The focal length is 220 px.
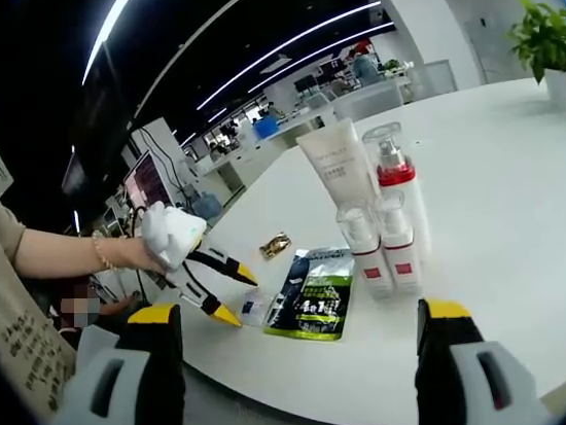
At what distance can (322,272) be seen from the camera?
299mm

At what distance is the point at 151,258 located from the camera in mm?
250

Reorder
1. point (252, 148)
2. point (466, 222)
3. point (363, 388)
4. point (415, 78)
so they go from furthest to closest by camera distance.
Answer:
point (252, 148) → point (415, 78) → point (466, 222) → point (363, 388)

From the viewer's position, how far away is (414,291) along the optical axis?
190mm

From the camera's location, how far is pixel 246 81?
4868mm

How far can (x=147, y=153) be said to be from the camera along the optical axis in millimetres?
613

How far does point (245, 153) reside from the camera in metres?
2.918

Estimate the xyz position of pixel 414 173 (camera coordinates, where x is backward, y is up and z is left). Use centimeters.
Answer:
(-16.6, 3.5, -11.7)

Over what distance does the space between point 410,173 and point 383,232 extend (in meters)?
0.059

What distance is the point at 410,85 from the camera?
147.2cm

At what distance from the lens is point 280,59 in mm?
4456

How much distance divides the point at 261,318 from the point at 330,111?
2.374 m

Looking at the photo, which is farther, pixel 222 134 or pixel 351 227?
pixel 222 134

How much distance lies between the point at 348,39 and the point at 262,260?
5.679 metres

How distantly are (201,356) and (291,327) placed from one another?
0.168 metres

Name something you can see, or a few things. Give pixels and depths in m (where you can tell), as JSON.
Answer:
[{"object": "potted plant", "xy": [547, 39]}, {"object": "white tube", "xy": [335, 162], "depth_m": 0.201}, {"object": "sachet", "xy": [251, 306], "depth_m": 0.323}, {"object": "red band", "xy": [393, 169]}]

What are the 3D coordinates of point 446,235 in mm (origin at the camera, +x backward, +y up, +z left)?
(-222, -31, -210)

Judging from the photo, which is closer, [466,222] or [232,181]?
[466,222]
